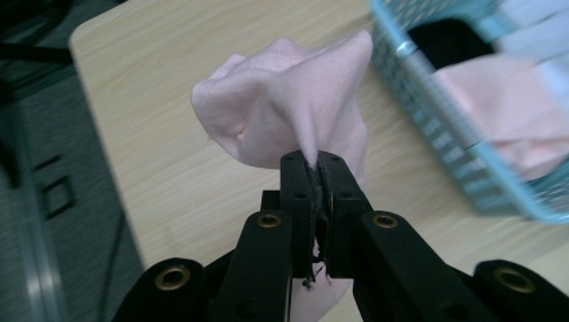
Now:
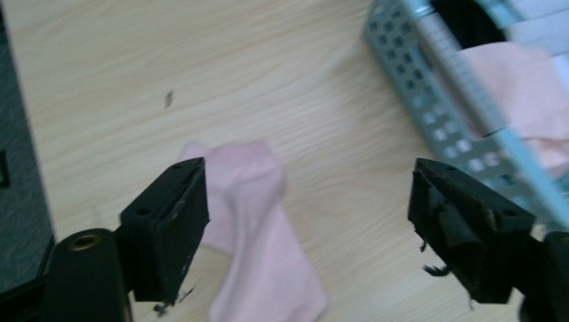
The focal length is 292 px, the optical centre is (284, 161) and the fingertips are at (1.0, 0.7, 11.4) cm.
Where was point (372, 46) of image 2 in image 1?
[375, 70]
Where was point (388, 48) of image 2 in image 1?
[387, 74]
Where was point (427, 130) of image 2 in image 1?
[428, 140]
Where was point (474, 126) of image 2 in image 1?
[456, 141]
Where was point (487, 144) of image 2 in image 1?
[468, 154]
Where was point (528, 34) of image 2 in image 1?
[517, 43]
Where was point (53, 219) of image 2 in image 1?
[136, 234]
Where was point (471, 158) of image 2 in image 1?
[461, 164]
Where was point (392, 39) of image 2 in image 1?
[390, 66]
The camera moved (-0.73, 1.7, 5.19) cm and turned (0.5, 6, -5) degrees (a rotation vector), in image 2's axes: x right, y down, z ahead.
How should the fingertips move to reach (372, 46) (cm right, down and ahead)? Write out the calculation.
Match in image 1: (375, 70)
Lens distortion: small
With the camera's turn undone = (375, 70) rotated by (-0.5, -6, 5) degrees = (349, 82)
Disparity in y = 82 - 46 = 36 px
Pixels from centre = 82 - 161 = -79 px
Depth = (focal length * move down - pixels from centre * move ahead) / disparity = (292 * 1.7 - (-79) * 5.19) / 36 = (496.4 - (-410.01)) / 36 = 906.41 / 36 = 25.2 cm
Right of the camera = (x - centre x) * depth / focal length = (372 - 284) * 25.2 / 292 = 7.6 cm
Down from the camera = (y - centre y) * depth / focal length = (46 - 161) * 25.2 / 292 = -9.9 cm
Offset = (right, down, depth) - fingertips = (7.6, -9.9, 25.2) - (1.0, 0.7, 11.4) = (6.6, -10.6, 13.8) cm
Is that point where the fingertips would close? no
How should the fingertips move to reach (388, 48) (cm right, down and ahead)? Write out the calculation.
Match in image 1: (387, 74)
Lens distortion: small
With the camera's turn undone = (387, 74) rotated by (-0.5, -6, 5) degrees = (360, 87)
Disparity in y = 87 - 48 = 39 px
Pixels from centre = 87 - 161 = -74 px
Depth = (focal length * move down - pixels from centre * move ahead) / disparity = (292 * 1.7 - (-74) * 5.19) / 39 = (496.4 - (-384.06)) / 39 = 880.46 / 39 = 22.6 cm
Right of the camera = (x - centre x) * depth / focal length = (388 - 284) * 22.6 / 292 = 8.0 cm
Down from the camera = (y - centre y) * depth / focal length = (48 - 161) * 22.6 / 292 = -8.7 cm
Offset = (right, down, depth) - fingertips = (8.0, -8.7, 22.6) - (1.0, 0.7, 11.4) = (7.0, -9.4, 11.2) cm
Is that point where the fingertips would close? no
